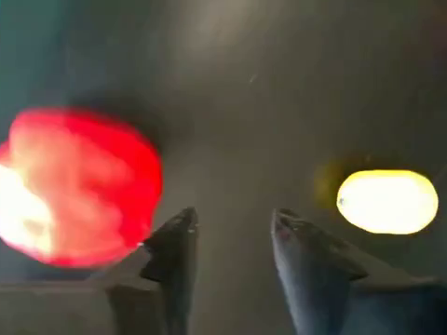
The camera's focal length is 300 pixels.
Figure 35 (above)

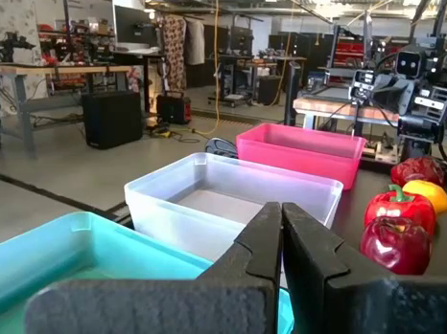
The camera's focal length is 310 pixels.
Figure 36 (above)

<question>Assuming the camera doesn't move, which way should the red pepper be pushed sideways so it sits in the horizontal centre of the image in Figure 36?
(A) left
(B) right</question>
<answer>A</answer>
